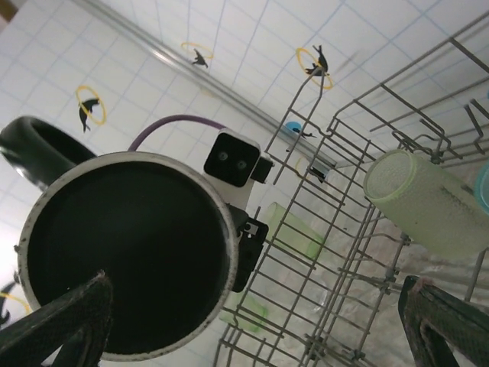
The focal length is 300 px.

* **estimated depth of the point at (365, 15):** 0.40 meters.
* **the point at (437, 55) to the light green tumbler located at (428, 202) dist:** 0.25 meters.
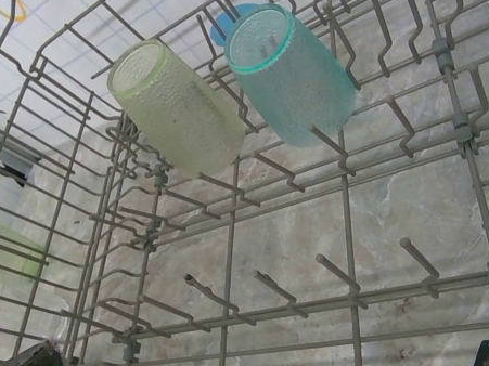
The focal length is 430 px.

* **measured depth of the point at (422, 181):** 0.32 meters.
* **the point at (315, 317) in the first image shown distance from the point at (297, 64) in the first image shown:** 0.48 meters.
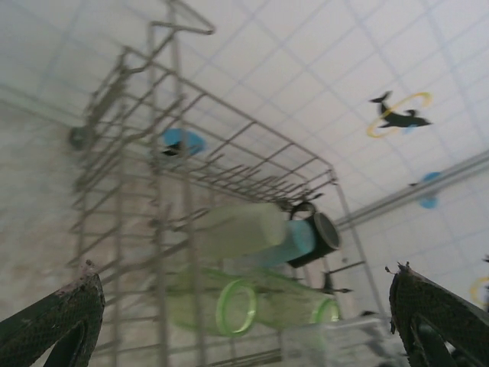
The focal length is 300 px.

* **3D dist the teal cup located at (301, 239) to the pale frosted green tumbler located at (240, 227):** 0.13 meters.
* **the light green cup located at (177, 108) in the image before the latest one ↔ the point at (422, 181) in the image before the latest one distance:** 0.20 meters.
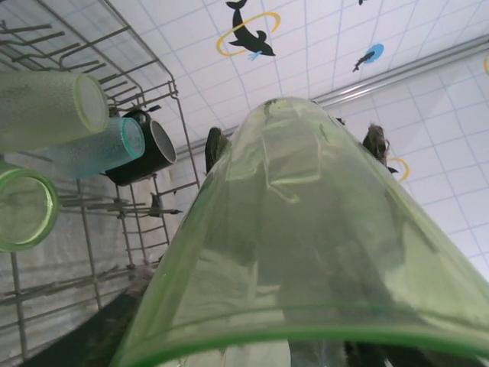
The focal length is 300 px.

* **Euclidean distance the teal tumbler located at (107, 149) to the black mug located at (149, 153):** 0.09 meters.
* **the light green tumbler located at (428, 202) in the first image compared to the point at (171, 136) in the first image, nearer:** The light green tumbler located at (428, 202) in the first image.
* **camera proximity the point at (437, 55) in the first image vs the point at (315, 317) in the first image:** The point at (437, 55) in the first image.
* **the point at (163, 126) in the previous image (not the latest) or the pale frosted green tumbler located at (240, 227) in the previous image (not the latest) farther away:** The point at (163, 126) in the previous image (not the latest).
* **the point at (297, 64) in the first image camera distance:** 0.58 meters.
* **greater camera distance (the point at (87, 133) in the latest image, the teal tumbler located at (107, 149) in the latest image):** The teal tumbler located at (107, 149) in the latest image.
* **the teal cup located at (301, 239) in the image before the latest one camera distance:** 0.48 meters.
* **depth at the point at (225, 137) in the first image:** 0.26 meters.
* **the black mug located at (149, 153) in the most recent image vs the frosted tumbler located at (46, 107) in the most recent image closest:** The frosted tumbler.
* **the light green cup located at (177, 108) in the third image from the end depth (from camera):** 0.34 meters.
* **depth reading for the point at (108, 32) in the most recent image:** 0.47 meters.
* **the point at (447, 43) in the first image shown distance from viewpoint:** 0.37 meters.
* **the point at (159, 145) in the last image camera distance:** 0.46 meters.
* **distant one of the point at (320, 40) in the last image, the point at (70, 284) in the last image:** The point at (320, 40) in the last image.
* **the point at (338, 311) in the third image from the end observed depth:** 0.31 meters.
